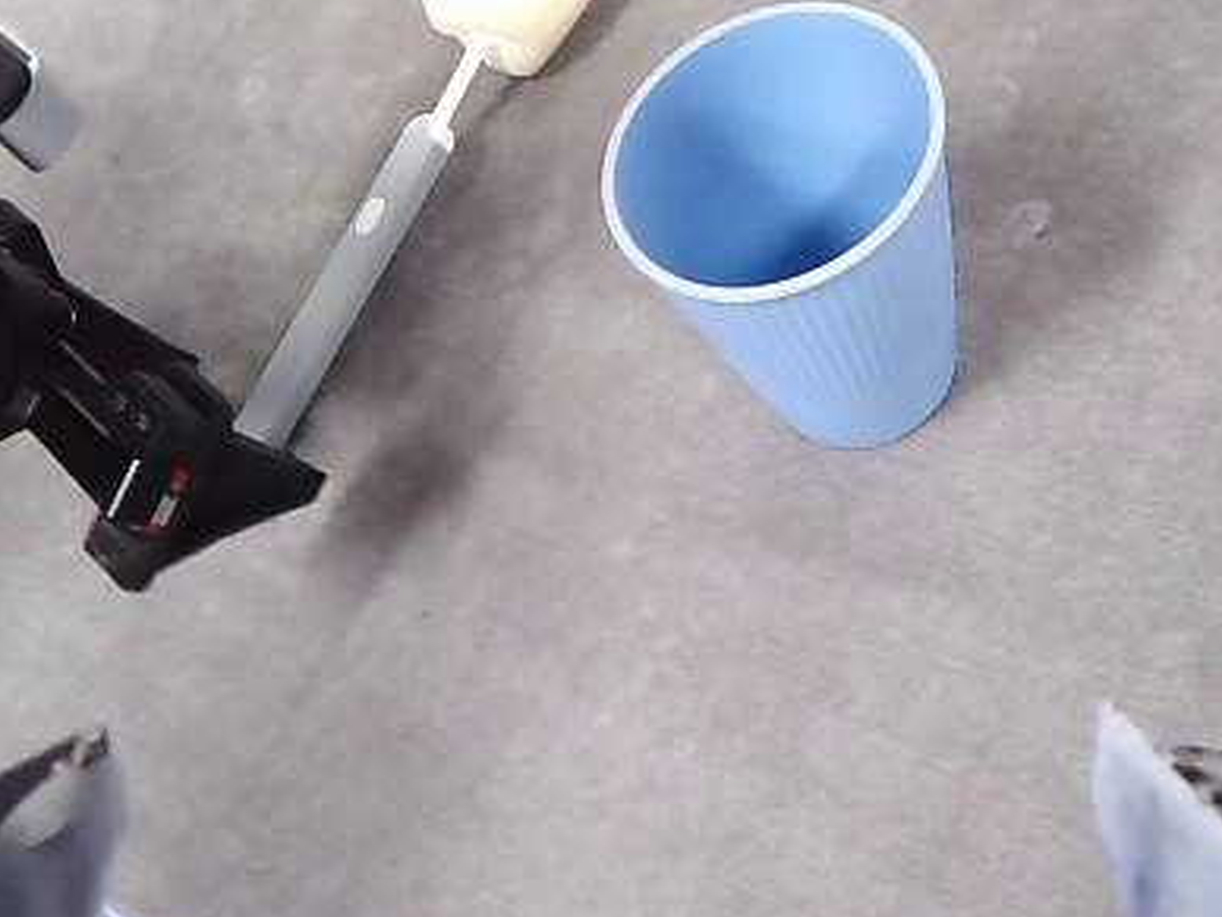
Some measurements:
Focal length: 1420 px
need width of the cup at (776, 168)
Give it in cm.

About 7.7 centimeters, judging by the image.

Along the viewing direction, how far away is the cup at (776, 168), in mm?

Depth: 387 millimeters.

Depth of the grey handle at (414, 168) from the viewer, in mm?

Estimated at 495 millimeters.

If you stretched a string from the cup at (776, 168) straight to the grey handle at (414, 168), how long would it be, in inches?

Just about 6.3 inches.

